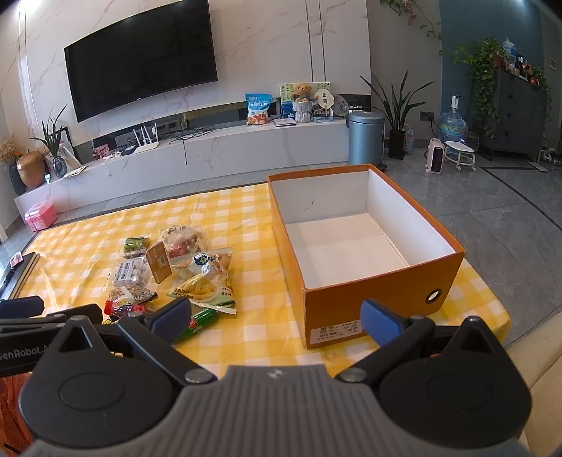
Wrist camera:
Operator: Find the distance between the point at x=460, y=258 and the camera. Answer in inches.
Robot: 10.8 in
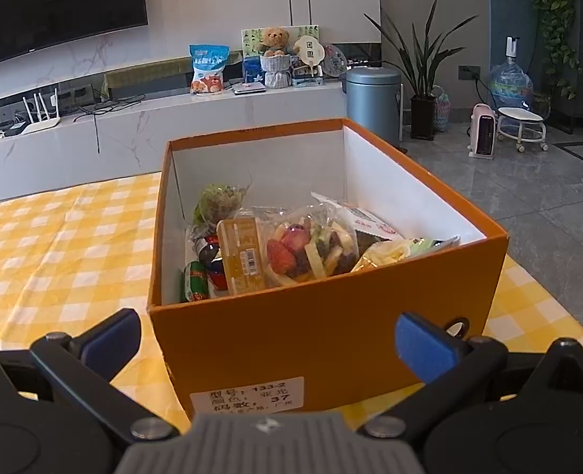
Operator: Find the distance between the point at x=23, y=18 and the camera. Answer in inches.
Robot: 53.6 in
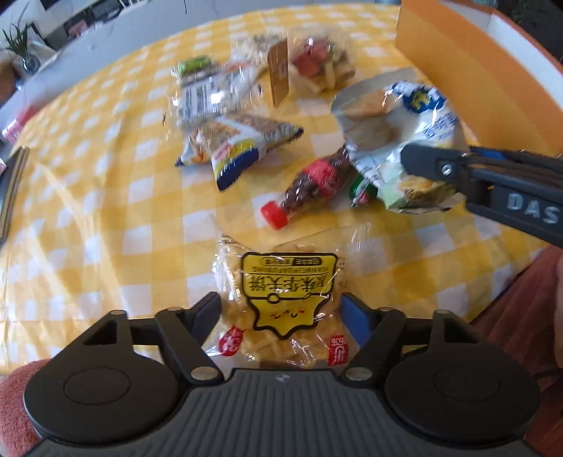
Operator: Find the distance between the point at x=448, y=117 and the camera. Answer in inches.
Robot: 4.7 in
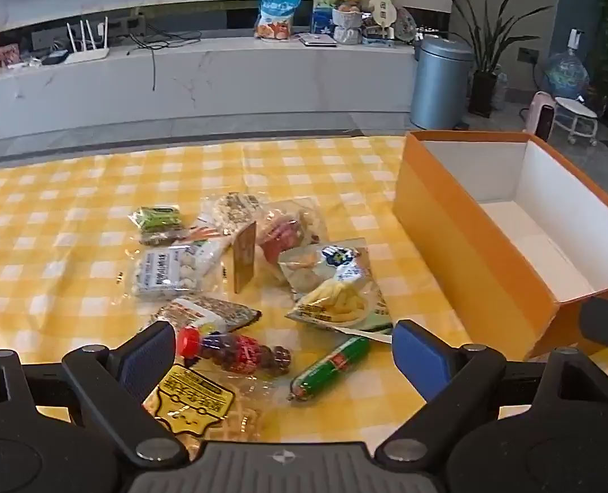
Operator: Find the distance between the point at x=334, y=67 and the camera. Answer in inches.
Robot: 67.5 in
